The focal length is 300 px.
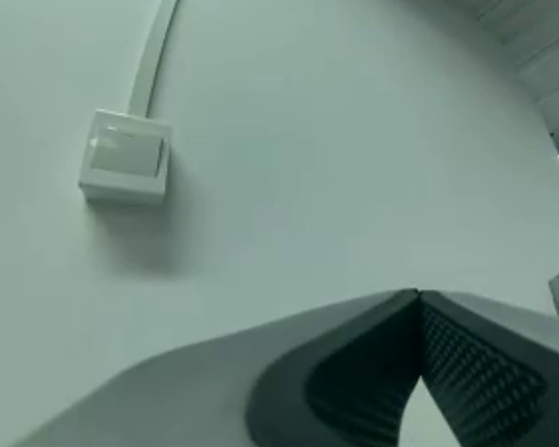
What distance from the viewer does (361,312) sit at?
0.093m

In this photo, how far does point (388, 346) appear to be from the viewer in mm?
89

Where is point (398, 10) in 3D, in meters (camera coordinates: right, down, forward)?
(0.334, -0.682, 0.756)

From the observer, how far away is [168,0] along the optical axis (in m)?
0.412

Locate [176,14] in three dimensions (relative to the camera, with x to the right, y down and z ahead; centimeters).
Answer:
(-18.3, -29.7, 41.6)

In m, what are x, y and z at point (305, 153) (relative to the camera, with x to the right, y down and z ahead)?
(0.036, -0.104, 0.460)

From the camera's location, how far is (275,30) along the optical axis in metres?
0.496

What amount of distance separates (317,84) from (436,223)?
1.177ft

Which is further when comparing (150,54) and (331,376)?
(150,54)

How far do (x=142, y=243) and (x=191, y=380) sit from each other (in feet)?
0.989

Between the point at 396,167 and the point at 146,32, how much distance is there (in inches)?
18.62

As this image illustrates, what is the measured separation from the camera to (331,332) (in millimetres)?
83

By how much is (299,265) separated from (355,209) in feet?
0.430

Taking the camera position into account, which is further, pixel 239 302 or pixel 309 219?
pixel 309 219

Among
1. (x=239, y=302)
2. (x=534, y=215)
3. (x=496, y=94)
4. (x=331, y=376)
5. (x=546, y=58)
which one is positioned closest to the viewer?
(x=331, y=376)

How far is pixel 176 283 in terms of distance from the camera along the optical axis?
0.349 m

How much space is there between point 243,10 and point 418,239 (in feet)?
1.715

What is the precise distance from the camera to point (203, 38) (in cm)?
43.0

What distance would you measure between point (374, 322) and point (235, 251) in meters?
0.307

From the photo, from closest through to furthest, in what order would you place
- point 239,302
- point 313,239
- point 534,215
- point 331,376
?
1. point 331,376
2. point 239,302
3. point 313,239
4. point 534,215

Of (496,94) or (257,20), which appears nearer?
(257,20)

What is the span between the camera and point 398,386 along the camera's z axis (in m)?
0.094

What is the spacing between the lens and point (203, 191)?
1.262 ft
